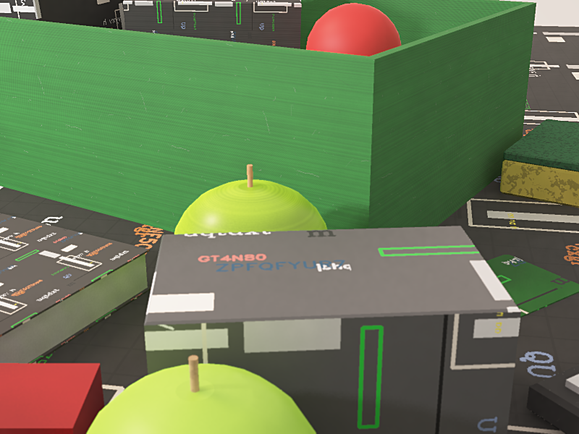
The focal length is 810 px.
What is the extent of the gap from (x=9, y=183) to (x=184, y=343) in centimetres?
36.0

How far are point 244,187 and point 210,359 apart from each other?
0.393 feet

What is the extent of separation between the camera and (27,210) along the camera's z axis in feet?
1.752

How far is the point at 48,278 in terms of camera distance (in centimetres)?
38.7

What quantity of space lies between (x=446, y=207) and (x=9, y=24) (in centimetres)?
30.5

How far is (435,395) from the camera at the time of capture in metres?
0.274

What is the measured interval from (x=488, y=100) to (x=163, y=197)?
22.7cm

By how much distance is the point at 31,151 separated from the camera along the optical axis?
1.801ft

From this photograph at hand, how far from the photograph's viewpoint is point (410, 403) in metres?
0.275

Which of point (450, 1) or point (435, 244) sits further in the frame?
point (450, 1)

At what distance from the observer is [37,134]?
540 mm

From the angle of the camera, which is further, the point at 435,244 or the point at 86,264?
the point at 86,264

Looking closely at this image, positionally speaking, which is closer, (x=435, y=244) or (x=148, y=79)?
(x=435, y=244)

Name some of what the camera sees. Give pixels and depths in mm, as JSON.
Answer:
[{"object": "box", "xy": [345, 324], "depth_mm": 262}]

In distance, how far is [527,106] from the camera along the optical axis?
79.2cm

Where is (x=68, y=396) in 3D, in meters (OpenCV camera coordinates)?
(-0.074, 0.060, 0.270)

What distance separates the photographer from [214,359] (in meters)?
0.263

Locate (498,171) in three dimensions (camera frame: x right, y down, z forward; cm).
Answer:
(15.3, -3.4, 59.3)
